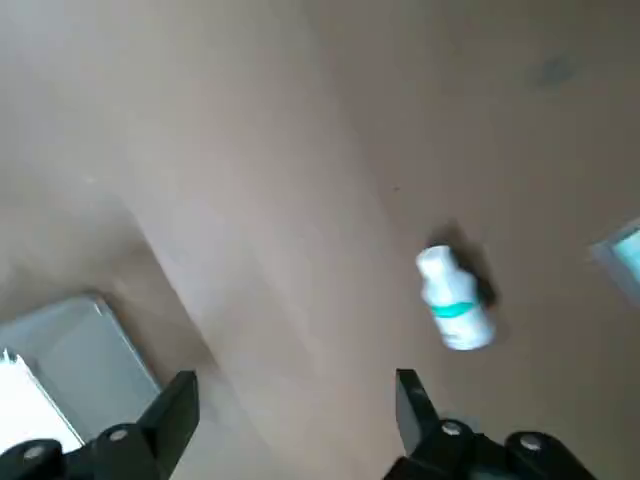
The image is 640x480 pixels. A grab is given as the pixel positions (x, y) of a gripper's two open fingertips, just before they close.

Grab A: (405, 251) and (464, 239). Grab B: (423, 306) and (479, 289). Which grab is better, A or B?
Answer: B

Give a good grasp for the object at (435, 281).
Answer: [[417, 303], [481, 277]]

